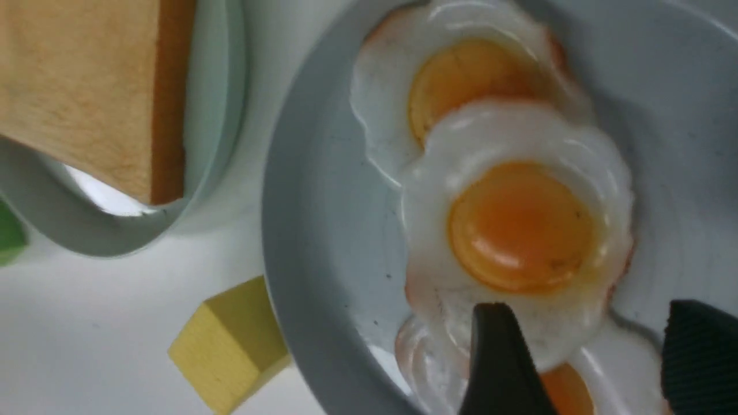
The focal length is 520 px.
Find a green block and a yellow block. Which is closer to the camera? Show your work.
Green block: at (8, 236), depth ≈ 29.6 cm
Yellow block: at (230, 345), depth ≈ 19.5 cm
Comparison: 19.5 < 29.6
Closer to the camera: yellow block
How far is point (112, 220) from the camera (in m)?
0.26
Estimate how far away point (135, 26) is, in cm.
20.7
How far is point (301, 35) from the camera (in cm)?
19.8
